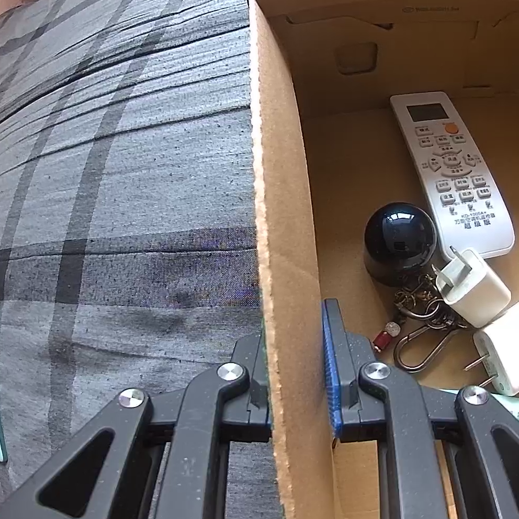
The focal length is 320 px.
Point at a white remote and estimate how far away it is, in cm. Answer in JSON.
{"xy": [450, 173], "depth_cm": 17.5}
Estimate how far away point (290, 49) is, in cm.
18.0
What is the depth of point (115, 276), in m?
0.203
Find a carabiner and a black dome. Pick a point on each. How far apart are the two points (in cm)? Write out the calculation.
Carabiner: at (426, 330), depth ≈ 16.1 cm
Black dome: at (400, 239), depth ≈ 15.0 cm
Offset across the image ≈ 5.5 cm
Depth offset = 16.1 - 15.0 = 1.1 cm
Distance = √(offset across the image² + depth offset²) = √(5.5² + 1.1²) = 5.6 cm
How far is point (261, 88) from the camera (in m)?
0.107
